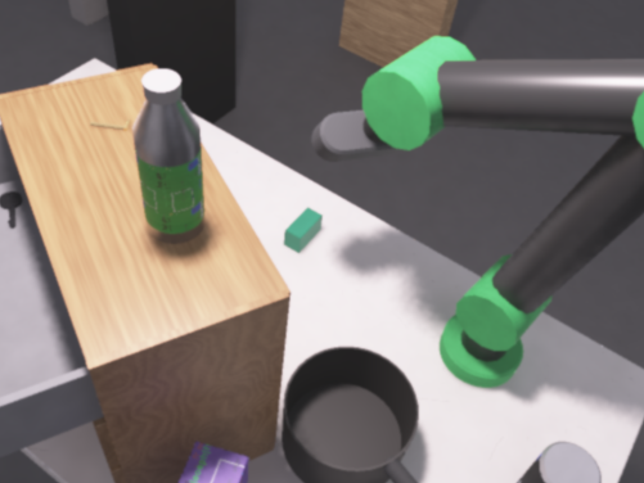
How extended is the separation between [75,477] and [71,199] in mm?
376

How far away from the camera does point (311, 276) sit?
42.48 inches

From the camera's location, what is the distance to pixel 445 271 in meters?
1.11

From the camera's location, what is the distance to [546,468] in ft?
2.58

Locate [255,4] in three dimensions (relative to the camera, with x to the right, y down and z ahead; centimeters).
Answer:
(-26.9, -95.4, 273.7)

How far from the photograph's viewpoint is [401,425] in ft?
2.97

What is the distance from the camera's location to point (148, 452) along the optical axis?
71.7cm

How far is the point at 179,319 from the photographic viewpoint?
597mm

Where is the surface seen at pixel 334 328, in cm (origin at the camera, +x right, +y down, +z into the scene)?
(1.9, 13.2, 101.9)

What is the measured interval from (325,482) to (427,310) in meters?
0.34

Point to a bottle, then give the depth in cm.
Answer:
(169, 161), 57.2 cm

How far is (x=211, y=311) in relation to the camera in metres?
0.61

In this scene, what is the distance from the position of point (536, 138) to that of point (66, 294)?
6.716 feet

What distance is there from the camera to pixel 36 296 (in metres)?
0.73

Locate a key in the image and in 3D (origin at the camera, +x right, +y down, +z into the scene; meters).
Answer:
[10, 204], at (-0.369, -0.043, 0.803)
